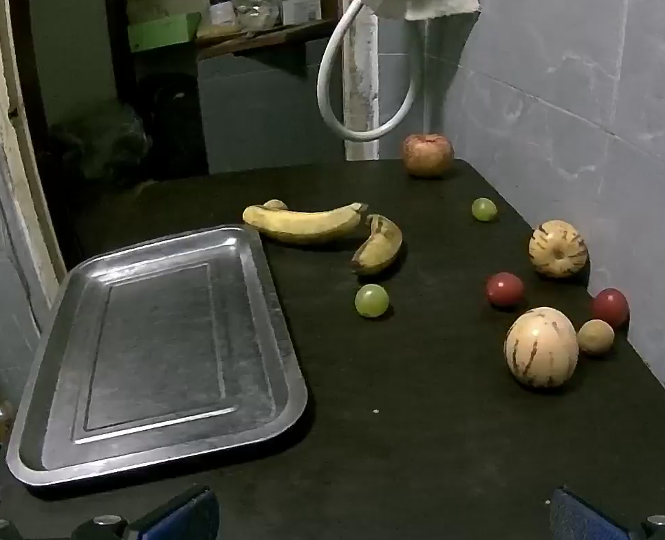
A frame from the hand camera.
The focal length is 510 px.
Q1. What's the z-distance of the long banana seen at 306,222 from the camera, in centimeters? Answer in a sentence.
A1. The distance from the camera to the long banana seen at 306,222 is 50.2 cm.

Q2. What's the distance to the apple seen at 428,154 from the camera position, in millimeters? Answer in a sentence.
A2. The apple seen at 428,154 appears at a camera distance of 657 mm.

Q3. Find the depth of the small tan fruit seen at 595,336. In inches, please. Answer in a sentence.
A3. The range from the camera to the small tan fruit seen at 595,336 is 13.3 in.

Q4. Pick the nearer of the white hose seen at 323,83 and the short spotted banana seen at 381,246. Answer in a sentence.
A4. Of the white hose seen at 323,83 and the short spotted banana seen at 381,246, the shallower in depth is the short spotted banana.

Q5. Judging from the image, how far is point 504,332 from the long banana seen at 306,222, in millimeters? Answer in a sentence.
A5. The distance separating point 504,332 and the long banana seen at 306,222 is roughly 220 mm.

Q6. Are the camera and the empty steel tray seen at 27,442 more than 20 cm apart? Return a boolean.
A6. true

